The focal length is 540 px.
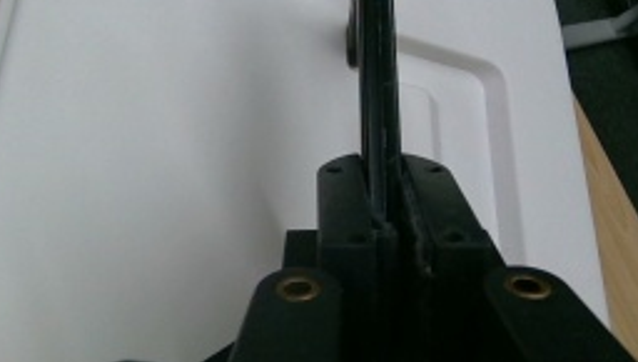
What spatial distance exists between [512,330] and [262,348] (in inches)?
1.14

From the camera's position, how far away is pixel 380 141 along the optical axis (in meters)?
0.109

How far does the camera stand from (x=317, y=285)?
0.072 metres

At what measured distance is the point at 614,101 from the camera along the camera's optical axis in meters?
1.428

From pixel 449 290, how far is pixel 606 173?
0.406 m

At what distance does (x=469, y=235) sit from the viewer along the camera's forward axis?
79 millimetres

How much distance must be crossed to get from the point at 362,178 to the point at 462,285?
3.4 centimetres

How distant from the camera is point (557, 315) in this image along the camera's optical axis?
0.214 ft

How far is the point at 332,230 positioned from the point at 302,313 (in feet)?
0.059

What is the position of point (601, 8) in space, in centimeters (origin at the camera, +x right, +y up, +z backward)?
(82.0, 49.8, -152.4)

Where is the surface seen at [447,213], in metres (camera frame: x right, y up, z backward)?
(0.020, -0.005, -0.086)

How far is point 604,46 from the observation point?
1.482 m

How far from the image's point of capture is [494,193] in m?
0.252

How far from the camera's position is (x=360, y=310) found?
3.12 inches

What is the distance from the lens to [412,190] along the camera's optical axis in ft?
0.317

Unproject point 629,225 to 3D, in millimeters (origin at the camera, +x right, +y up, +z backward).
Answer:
(243, -35, -417)
